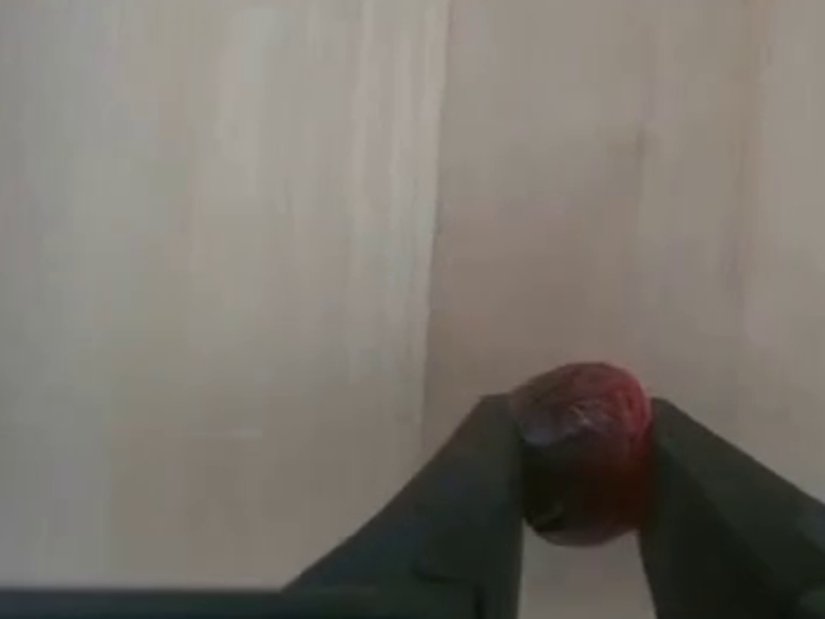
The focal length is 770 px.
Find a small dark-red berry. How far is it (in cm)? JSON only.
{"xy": [585, 450], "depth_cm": 9.5}
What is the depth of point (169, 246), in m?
0.12
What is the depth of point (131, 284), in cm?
12.0
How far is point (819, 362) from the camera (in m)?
0.12
